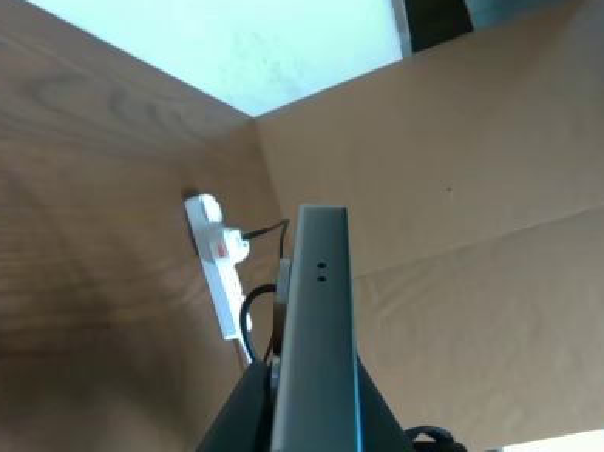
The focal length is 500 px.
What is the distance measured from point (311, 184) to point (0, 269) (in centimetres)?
75.0

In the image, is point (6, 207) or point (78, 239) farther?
point (78, 239)

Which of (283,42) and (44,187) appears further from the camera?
(283,42)

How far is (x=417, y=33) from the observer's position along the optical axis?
3.349 ft

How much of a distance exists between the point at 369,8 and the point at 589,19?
465 millimetres

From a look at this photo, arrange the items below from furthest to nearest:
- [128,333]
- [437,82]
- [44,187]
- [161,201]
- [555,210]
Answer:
[437,82] > [555,210] > [161,201] > [128,333] > [44,187]

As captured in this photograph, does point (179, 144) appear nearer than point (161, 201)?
No

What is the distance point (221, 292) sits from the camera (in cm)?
70.3

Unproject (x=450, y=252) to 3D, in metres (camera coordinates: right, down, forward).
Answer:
(0.295, 0.052, 0.997)

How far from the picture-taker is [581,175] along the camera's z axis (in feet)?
3.033

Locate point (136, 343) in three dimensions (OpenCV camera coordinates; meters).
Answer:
(-0.170, 0.121, 0.522)

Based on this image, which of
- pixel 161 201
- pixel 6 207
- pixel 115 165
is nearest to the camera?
pixel 6 207

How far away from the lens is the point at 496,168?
3.182ft

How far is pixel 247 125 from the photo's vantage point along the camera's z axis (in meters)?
1.097

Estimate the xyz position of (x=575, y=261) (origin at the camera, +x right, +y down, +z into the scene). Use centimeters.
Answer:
(51.2, 6.6, 93.0)

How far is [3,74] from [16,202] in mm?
126

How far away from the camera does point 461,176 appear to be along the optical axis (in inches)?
38.99

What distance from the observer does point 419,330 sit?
3.327ft

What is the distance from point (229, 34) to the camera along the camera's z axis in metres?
0.718

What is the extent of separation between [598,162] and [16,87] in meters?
0.933

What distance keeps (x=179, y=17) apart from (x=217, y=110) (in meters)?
0.315

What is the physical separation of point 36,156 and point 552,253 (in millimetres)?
872

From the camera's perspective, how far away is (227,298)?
704 millimetres
